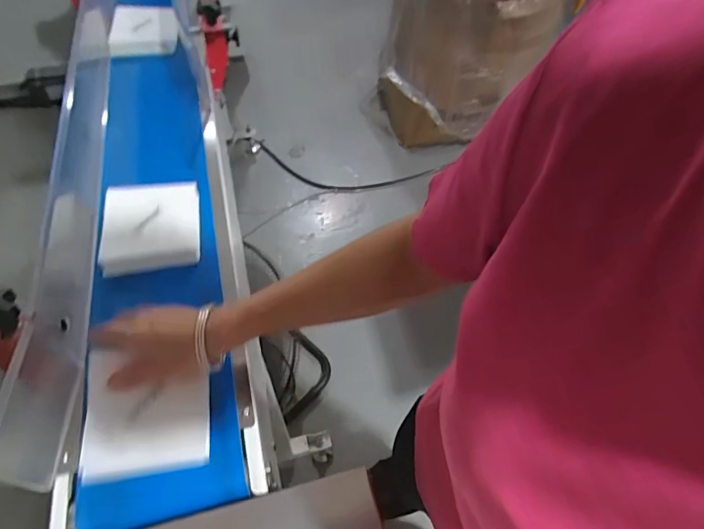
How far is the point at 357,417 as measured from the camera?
4.599ft

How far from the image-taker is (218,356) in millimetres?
447

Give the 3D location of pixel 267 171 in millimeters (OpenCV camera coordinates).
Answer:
(-356, -395, 1925)

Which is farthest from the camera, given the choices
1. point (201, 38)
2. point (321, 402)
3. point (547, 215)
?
point (321, 402)

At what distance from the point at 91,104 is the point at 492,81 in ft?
4.337

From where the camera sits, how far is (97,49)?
878 millimetres

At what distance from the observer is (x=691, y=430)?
6.59 inches

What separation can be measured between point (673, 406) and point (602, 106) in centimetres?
12.0

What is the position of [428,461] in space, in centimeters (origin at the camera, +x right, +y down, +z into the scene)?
(7.4, 19.1, 44.2)

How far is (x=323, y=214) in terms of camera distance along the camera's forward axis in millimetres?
1767

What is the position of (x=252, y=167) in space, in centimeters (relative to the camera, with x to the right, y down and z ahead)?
(-41.6, -40.5, 190.9)

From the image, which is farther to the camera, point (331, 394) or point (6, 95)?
point (6, 95)

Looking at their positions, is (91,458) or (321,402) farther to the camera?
(321,402)

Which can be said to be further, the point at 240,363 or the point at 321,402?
the point at 321,402

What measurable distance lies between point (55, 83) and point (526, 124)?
1.008 meters

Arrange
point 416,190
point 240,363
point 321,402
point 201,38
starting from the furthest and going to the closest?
1. point 416,190
2. point 321,402
3. point 201,38
4. point 240,363

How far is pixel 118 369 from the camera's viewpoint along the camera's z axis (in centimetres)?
45.1

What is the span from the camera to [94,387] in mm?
450

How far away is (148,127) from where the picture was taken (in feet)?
2.889

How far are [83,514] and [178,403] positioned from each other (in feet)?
0.418

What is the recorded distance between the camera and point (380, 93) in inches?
93.28

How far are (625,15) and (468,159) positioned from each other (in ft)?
0.338

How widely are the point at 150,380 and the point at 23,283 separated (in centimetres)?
171.8
